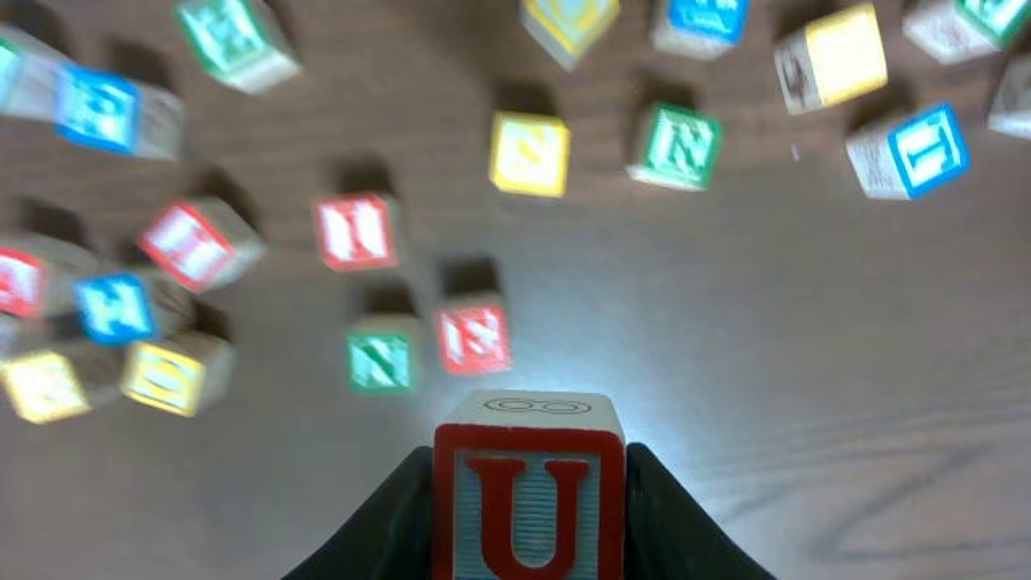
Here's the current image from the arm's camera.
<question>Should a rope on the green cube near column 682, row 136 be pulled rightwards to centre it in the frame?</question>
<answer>no</answer>
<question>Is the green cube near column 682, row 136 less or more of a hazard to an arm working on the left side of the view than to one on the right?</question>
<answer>less</answer>
